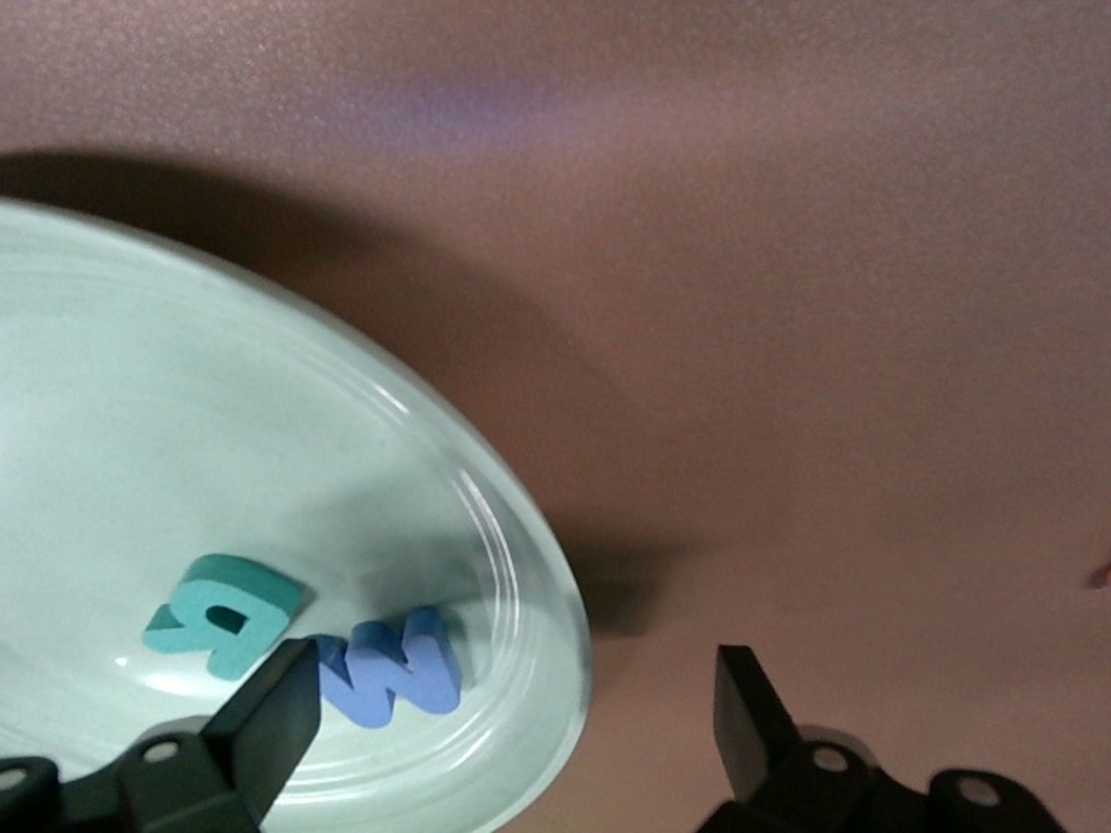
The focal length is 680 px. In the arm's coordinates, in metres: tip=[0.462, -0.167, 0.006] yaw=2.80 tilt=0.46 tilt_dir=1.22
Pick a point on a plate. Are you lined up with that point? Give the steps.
Plate: pixel (191, 415)
Going straight down, the gripper lands at: (518, 678)
Error right in the picture ~ -0.062 m
Error up in the picture ~ 0.071 m
Picture right, in the arm's axes = (cos(yaw), sin(yaw)) = (cos(2.80), sin(2.80)) = (-0.942, 0.335)
Picture up, in the arm's axes = (-sin(yaw), cos(yaw)) = (-0.335, -0.942)
Move = error right * picture right + error up * picture up = -0.062 * (-0.942, 0.335) + 0.071 * (-0.335, -0.942) = (0.035, -0.088) m
New position = tip + move = (0.462, -0.167) + (0.035, -0.088) = (0.497, -0.255) m
Length of the move = sqrt(0.035**2 + (-0.088)**2) = 0.095 m
Lined up (within 0.02 m)? 0.095 >= 0.02, so no
